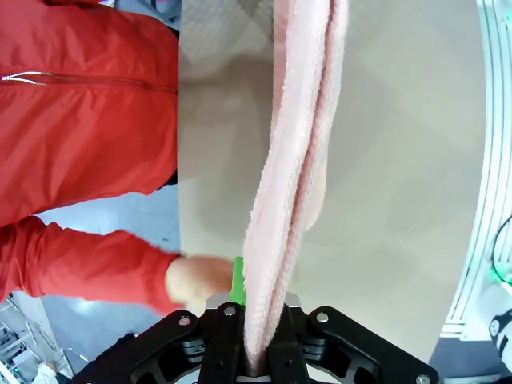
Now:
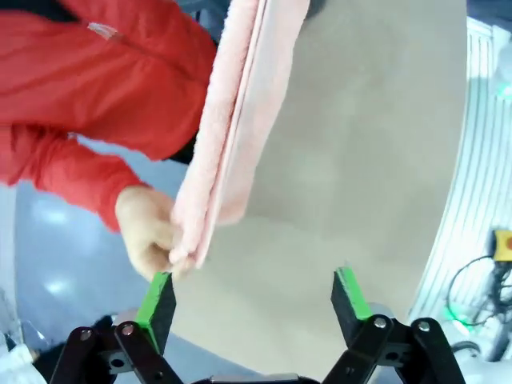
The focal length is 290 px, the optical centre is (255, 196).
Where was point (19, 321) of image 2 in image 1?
[61, 350]
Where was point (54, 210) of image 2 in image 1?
hidden
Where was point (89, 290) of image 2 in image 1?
[118, 305]
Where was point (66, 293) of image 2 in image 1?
[97, 312]
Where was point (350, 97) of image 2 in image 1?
[348, 53]
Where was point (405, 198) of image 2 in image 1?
[437, 166]
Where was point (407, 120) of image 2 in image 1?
[423, 70]
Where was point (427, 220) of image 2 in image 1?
[466, 187]
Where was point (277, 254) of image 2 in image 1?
[300, 257]
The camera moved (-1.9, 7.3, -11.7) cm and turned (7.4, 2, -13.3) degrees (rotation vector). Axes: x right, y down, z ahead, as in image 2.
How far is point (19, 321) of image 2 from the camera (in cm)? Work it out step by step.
Match in image 1: (61, 350)
Lens distortion: too large to triangulate
Depth ≈ 250.7 cm
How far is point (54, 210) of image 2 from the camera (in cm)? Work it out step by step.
Match in image 1: hidden, so can't triangulate
Depth ≈ 213.0 cm
